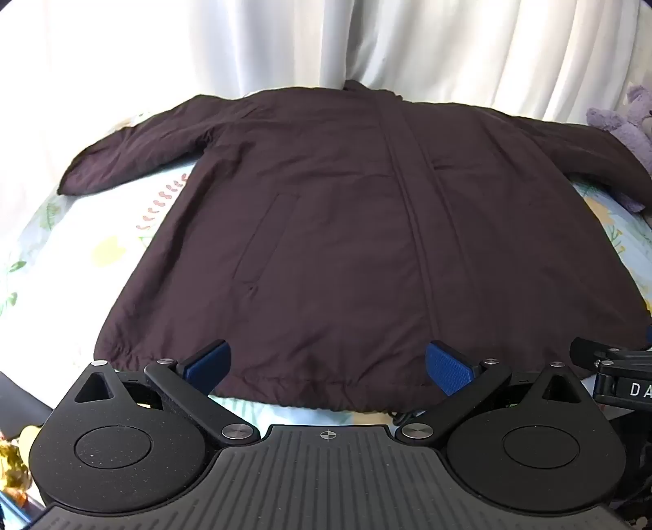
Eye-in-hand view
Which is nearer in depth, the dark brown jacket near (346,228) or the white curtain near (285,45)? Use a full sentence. Between the dark brown jacket near (346,228) and the white curtain near (285,45), the lens is nearest to the dark brown jacket.
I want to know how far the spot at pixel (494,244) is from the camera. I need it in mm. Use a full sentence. The camera's distance to the spot at pixel (494,244) comes out to 299mm.
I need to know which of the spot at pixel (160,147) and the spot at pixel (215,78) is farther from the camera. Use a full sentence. From the camera's viewpoint, the farther of the spot at pixel (160,147) and the spot at pixel (215,78) is the spot at pixel (215,78).
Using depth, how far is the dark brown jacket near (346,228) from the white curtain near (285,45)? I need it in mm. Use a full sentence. The segment joining the dark brown jacket near (346,228) and the white curtain near (285,45) has a length of 430mm.
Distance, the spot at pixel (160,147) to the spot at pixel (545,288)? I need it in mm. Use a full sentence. Taking depth into account, the spot at pixel (160,147) and the spot at pixel (545,288) are 558mm apart.
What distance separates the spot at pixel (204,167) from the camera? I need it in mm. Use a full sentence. From the lens, the spot at pixel (204,167) is about 359mm away.
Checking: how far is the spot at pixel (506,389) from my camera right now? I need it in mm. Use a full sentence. The depth of the spot at pixel (506,389) is 77mm.
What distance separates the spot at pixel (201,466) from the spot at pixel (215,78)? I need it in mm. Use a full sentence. The spot at pixel (201,466) and the spot at pixel (215,78) sit about 652mm from each other.
